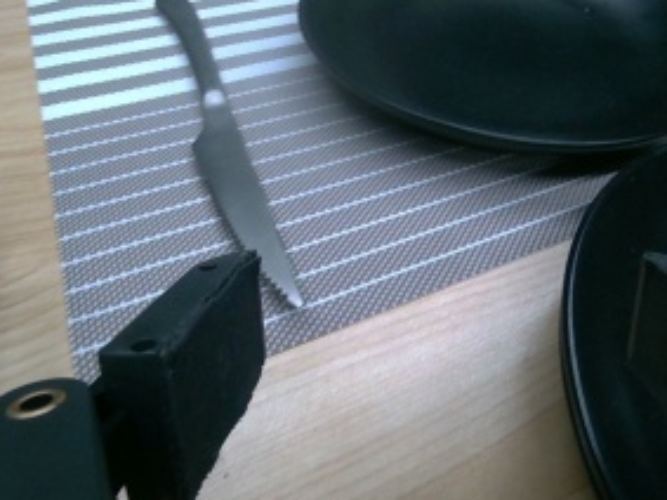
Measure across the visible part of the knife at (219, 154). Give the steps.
Real span ≈ 2.0 cm
Edges: (196, 164), (242, 146)
Span in pixels = √((242 − 196)² + (164 − 146)²) = 49 px
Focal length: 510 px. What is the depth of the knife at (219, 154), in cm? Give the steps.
Distance = focal length × real span ÷ span in pixels = 510 × 2.0 ÷ 49 = 20.8 cm
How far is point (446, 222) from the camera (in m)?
0.199
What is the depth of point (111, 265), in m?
0.176
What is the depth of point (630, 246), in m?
0.157
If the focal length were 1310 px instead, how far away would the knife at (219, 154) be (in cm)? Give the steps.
Distance = focal length × real span ÷ span in pixels = 1310 × 2.0 ÷ 49 = 53.5 cm
